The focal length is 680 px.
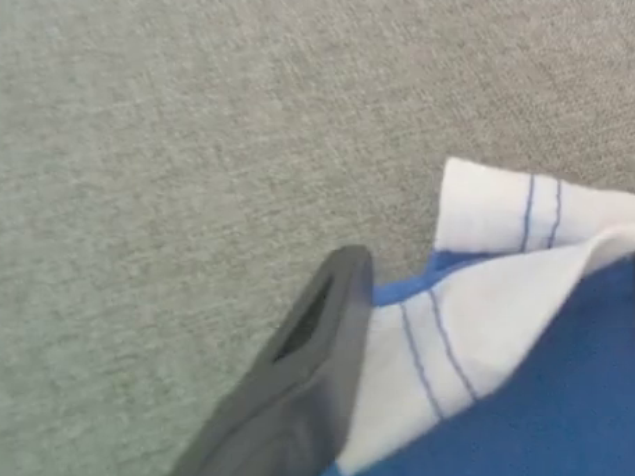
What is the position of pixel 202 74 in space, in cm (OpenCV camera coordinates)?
(-2.2, -3.3, 14.8)

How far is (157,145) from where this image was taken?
14.0 cm

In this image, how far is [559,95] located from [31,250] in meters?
0.101

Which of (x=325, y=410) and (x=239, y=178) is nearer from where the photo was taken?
(x=325, y=410)

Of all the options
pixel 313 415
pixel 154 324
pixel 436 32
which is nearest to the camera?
pixel 313 415

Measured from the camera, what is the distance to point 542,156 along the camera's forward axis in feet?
0.436

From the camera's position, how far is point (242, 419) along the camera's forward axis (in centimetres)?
7.8

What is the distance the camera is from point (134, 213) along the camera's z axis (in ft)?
0.439

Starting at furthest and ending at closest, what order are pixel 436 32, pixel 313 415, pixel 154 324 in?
pixel 436 32
pixel 154 324
pixel 313 415

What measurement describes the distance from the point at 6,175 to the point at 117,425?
50 millimetres

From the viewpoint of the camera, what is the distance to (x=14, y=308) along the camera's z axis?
0.419 feet

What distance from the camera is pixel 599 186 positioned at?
129mm

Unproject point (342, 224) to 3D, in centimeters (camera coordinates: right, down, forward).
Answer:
(0.5, -0.2, 13.0)

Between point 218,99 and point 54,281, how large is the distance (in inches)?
1.70

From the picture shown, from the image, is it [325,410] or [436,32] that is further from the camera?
[436,32]

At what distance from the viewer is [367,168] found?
5.30 inches

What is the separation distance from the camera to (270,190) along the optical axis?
13.4 cm

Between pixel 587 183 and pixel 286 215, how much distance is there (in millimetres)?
58

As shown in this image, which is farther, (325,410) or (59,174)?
(59,174)

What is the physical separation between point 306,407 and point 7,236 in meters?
0.074

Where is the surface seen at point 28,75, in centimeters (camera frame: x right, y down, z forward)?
(-5.4, -3.2, 15.0)

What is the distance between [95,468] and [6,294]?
0.107 ft

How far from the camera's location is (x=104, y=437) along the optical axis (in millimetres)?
118
